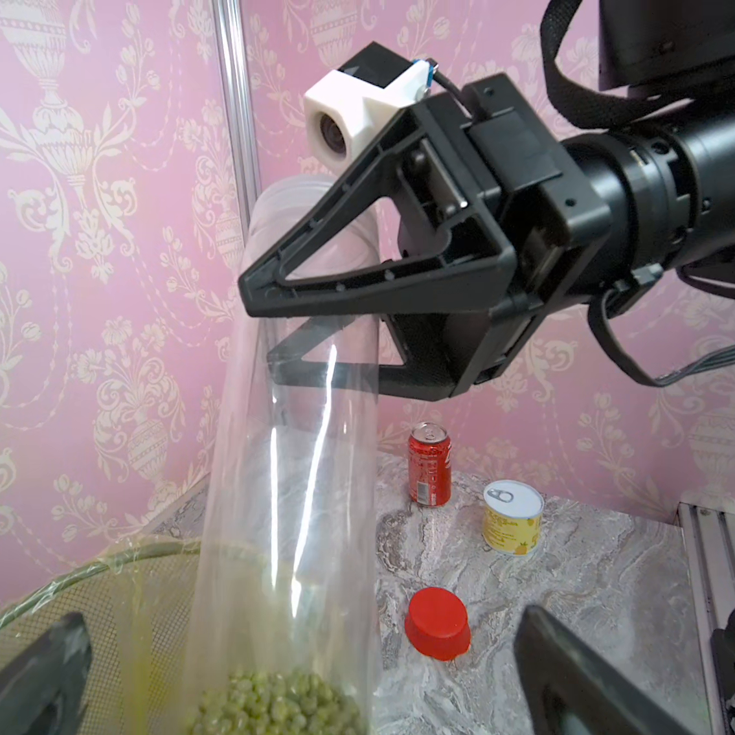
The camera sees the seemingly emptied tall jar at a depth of 5 inches.
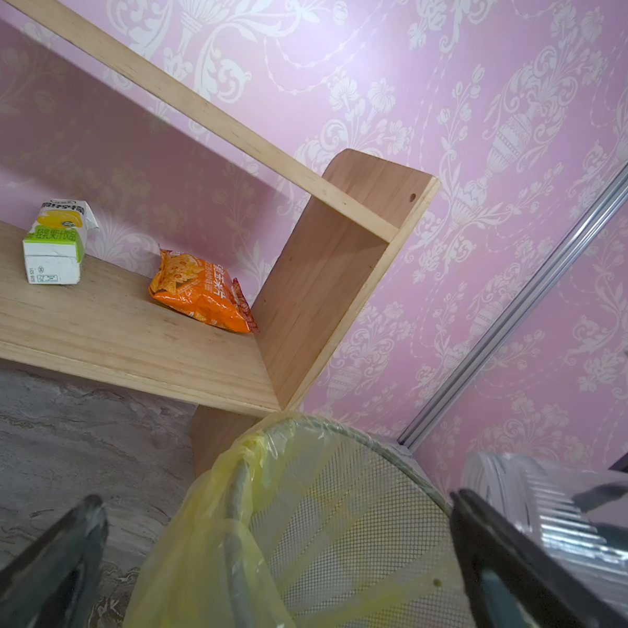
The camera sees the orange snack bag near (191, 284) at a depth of 17 inches.
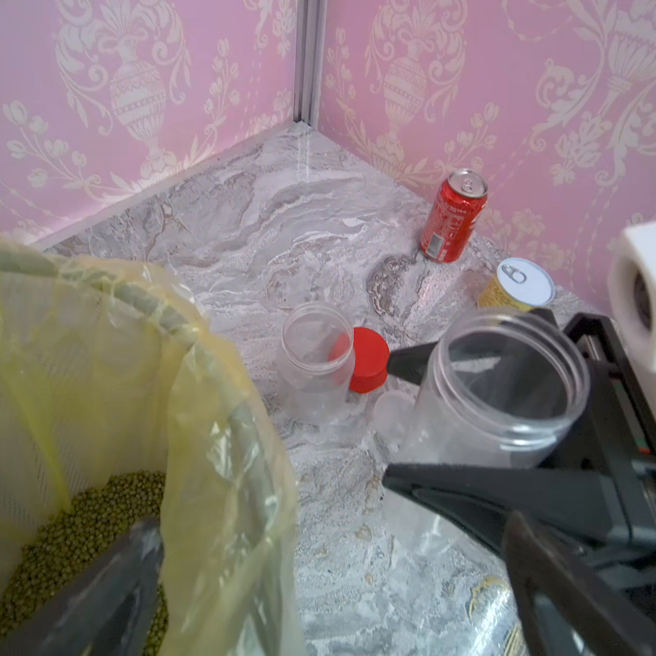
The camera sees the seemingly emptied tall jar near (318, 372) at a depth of 12 inches.
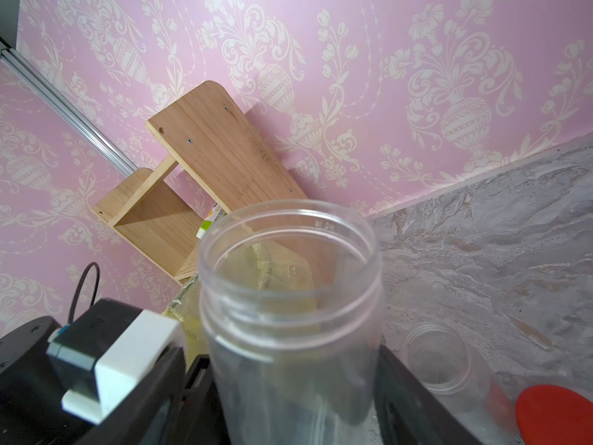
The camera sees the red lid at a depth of 9 inches.
